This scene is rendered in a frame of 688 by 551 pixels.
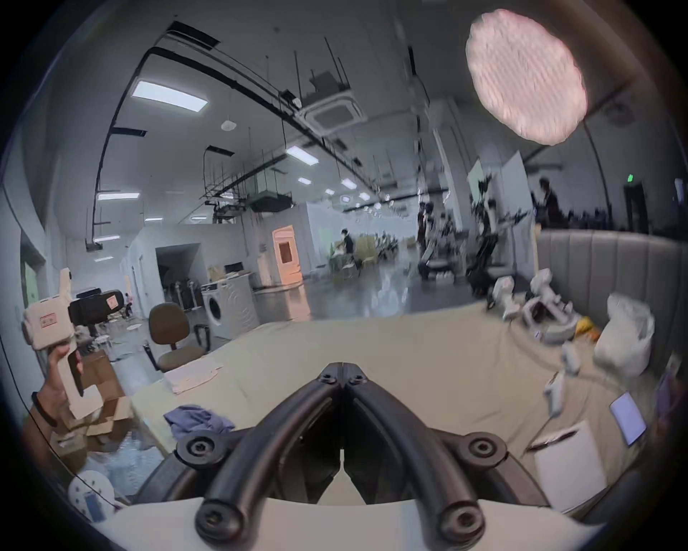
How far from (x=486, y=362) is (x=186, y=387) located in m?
1.19

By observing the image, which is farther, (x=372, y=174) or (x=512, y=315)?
(x=372, y=174)

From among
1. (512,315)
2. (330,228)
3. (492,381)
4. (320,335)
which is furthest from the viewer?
(330,228)

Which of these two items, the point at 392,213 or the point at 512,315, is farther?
the point at 392,213

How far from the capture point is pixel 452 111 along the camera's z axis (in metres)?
4.34

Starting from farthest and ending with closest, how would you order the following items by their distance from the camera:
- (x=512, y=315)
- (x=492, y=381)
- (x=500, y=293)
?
(x=500, y=293) → (x=512, y=315) → (x=492, y=381)

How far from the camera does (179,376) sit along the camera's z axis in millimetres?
677

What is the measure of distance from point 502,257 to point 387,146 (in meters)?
6.11

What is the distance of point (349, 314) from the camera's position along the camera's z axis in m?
3.02

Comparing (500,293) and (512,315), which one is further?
(500,293)

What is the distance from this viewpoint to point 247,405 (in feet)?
1.80

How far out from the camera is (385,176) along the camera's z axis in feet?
24.51

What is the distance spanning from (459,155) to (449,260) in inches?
139.87

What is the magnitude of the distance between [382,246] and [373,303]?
4269mm

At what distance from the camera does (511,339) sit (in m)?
0.59

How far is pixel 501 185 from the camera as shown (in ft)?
8.43

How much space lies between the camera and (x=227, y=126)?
2279 millimetres

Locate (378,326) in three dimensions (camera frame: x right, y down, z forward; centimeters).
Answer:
(19.2, 28.4, 109.6)

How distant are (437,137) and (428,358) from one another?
6564mm

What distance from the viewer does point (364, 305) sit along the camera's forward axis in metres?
3.31

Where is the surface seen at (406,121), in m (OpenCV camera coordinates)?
(2.105, -5.179, 5.369)

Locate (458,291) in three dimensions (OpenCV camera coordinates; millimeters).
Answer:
(1792, 247, 2882)

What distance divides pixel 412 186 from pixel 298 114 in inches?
224.15
